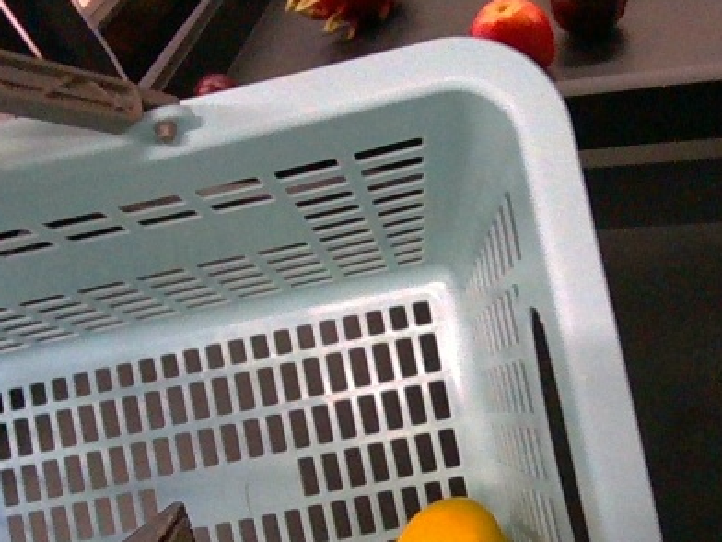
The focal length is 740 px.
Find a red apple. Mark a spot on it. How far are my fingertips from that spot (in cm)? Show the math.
Where the fingertips would meet: pixel (474, 522), depth ≈ 10.0 cm
Red apple: pixel (512, 21), depth ≈ 75.4 cm
Ahead = object depth - fingertip depth = 75.4 - 10.0 = 65.4 cm
Right of the fingertips ≈ 9.1 cm
Down from the fingertips ≈ -36.9 cm
Straight-line distance = sqrt(ahead^2 + right^2 + down^2) = sqrt(65.4^2 + 9.1^2 + (-36.9)^2) = 75.6 cm
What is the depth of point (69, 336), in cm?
40.7
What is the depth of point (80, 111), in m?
0.187
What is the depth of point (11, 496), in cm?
42.5
